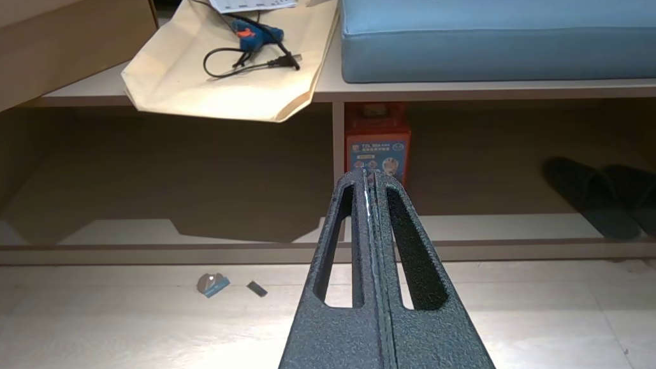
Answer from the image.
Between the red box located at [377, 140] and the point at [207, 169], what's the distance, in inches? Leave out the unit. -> 18
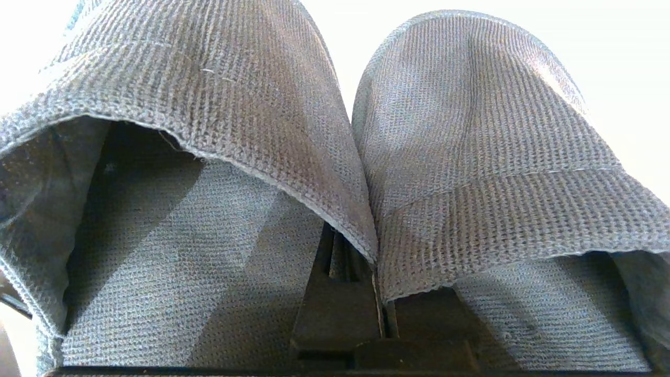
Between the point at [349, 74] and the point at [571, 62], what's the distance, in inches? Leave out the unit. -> 10
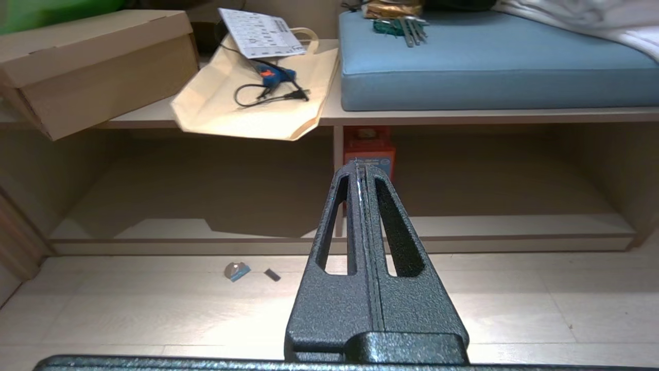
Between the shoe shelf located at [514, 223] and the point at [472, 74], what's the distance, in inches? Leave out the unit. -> 19
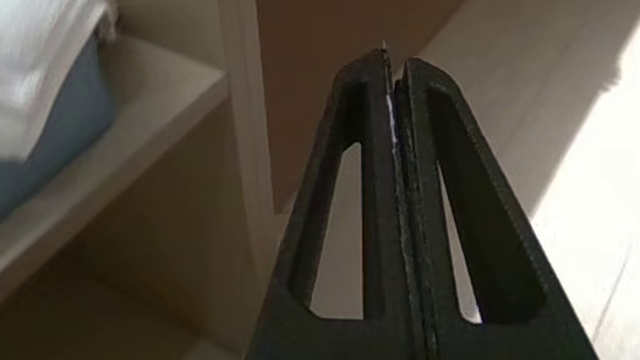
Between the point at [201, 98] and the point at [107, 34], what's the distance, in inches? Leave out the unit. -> 3
